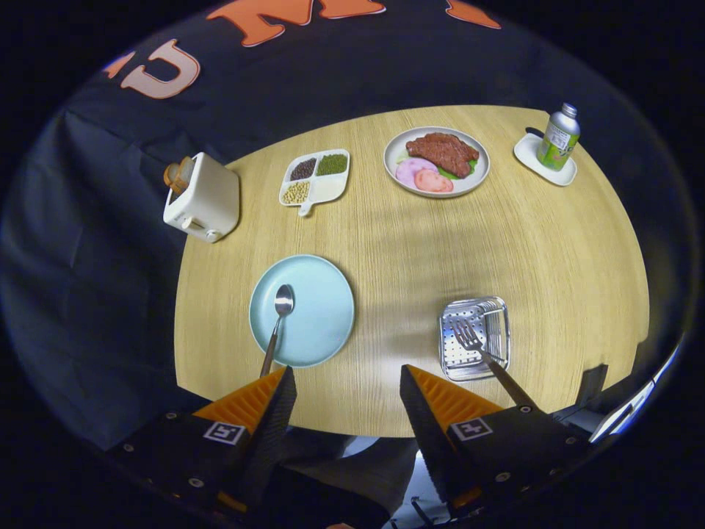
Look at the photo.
- Which is closest to the camera between the round light-wood worktop at [414, 242] and point [193, 154]?
- The round light-wood worktop at [414, 242] is nearer the lens.
- Which is closest to the camera between the pale blue round plate at [302, 310] and point [165, 290]?
- The pale blue round plate at [302, 310] is nearer the lens.
- Which is closest to the camera between point [525, 211] and point [204, 298]?
- Point [525, 211] is nearer the lens.
- Which is closest to the camera between point [427, 368] and point [214, 353]?
- Point [427, 368] is nearer the lens.
